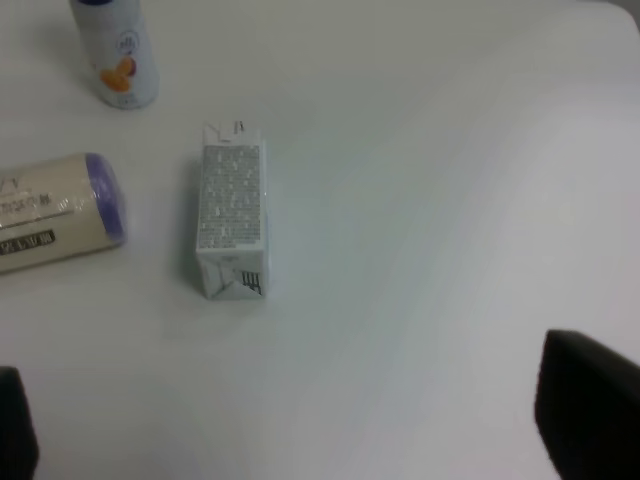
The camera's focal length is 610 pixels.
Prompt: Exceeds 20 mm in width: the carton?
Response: Yes

